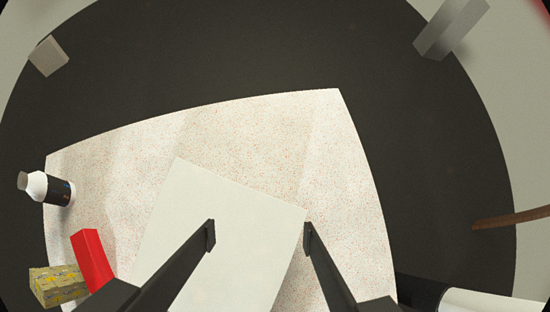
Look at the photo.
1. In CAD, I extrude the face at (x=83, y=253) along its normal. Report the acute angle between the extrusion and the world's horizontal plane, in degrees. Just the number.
90
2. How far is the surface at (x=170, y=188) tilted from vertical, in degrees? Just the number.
90
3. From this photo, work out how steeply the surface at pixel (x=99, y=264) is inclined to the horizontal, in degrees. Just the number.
90
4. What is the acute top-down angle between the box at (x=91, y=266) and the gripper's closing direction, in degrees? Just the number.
59
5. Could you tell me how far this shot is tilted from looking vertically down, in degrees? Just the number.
19
